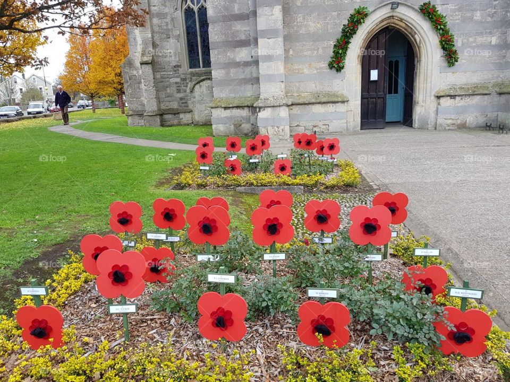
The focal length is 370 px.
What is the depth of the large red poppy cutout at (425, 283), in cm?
290.3
